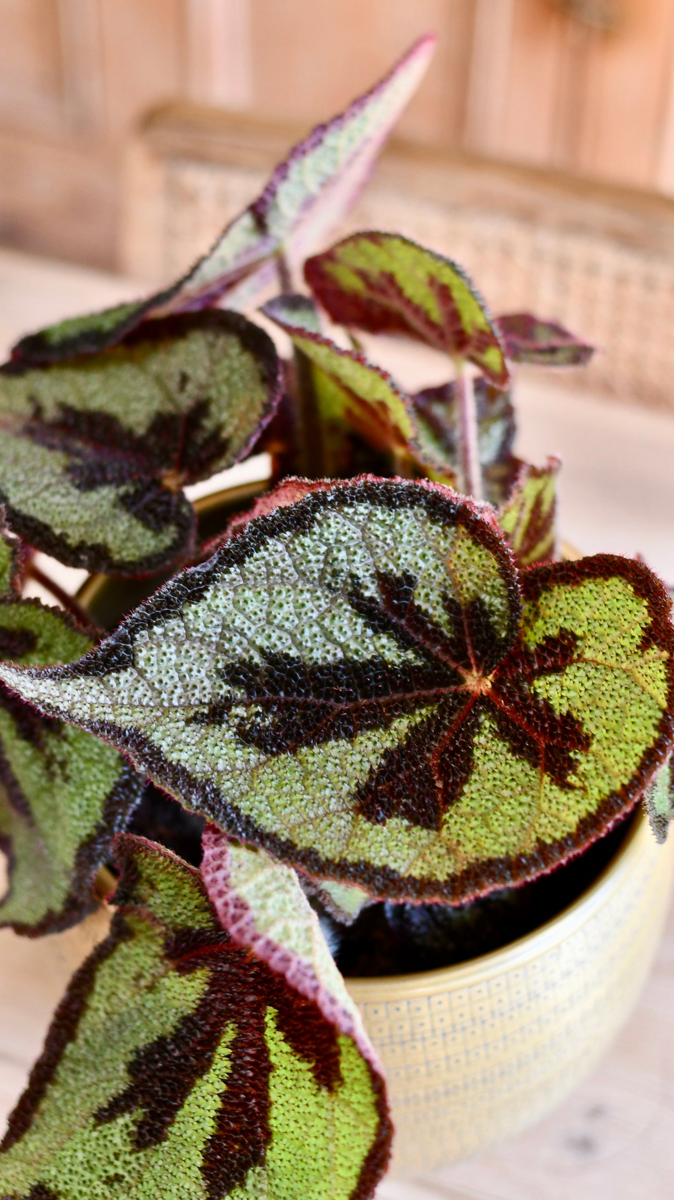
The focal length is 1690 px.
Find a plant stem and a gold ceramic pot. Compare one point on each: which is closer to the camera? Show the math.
Plant stem: pixel (468, 432), depth ~ 40.5 cm
Gold ceramic pot: pixel (501, 996), depth ~ 36.6 cm
Comparison: 36.6 < 40.5
Closer: gold ceramic pot
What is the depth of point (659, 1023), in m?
0.479
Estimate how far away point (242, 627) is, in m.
0.319
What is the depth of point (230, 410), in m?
0.391
